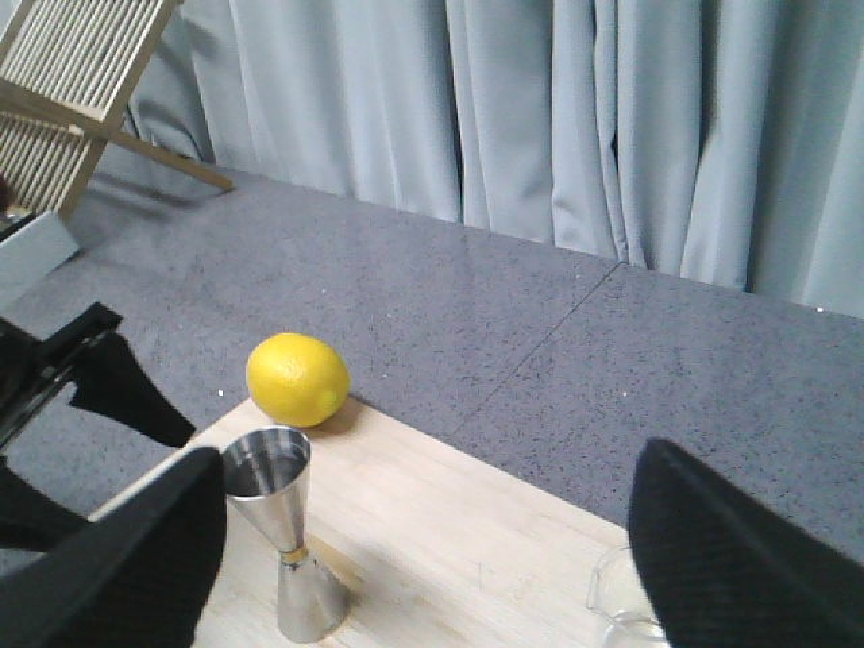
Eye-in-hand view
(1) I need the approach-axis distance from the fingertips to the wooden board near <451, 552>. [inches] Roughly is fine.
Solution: 9in
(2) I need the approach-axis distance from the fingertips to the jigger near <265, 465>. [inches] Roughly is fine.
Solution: 7in
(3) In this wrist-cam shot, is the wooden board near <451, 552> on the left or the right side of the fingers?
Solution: Right
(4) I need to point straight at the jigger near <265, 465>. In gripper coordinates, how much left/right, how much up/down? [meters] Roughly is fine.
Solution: Left: 0.08m; down: 0.11m
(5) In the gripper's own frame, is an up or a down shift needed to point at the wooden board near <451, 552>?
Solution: Down
